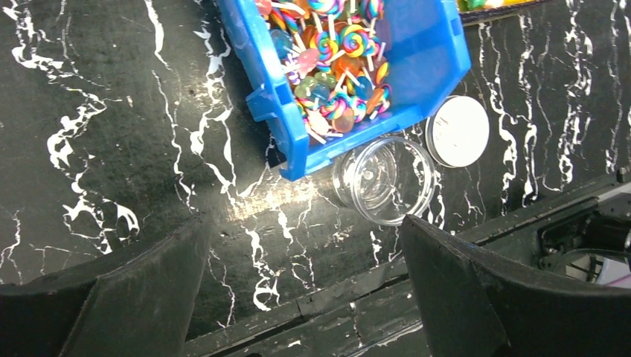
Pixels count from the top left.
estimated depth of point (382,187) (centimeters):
36.0
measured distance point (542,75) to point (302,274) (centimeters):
40.1
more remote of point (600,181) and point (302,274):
point (600,181)
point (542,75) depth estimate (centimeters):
41.7
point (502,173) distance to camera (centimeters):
41.7
